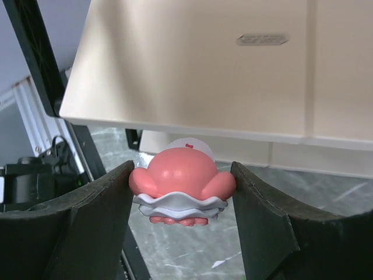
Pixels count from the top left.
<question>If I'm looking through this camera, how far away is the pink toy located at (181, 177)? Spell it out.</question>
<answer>five inches</answer>
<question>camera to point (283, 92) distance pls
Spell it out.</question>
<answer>seven inches</answer>
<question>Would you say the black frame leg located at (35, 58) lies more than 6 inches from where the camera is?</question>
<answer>yes</answer>
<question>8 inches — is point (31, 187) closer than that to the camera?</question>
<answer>no</answer>
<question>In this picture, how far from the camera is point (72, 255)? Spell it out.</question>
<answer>three inches</answer>
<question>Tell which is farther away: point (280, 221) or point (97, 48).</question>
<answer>point (97, 48)</answer>
